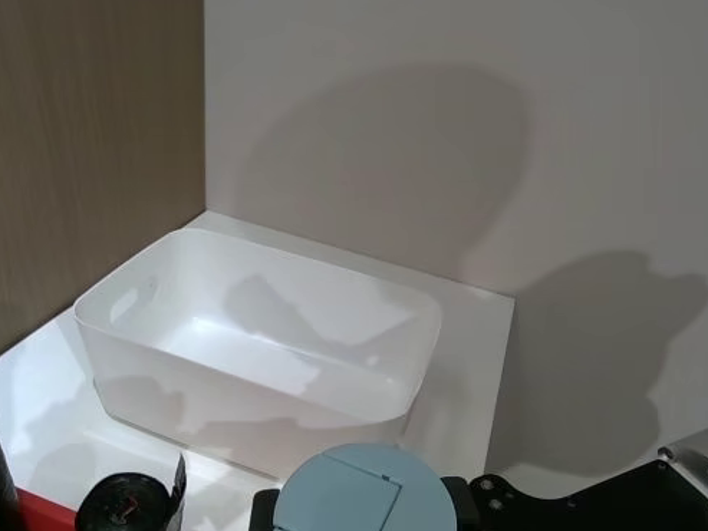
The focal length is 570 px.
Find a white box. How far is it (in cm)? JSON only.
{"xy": [260, 356], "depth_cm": 63.5}
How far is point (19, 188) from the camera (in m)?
0.542
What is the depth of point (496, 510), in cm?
22.8
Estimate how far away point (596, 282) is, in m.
0.730
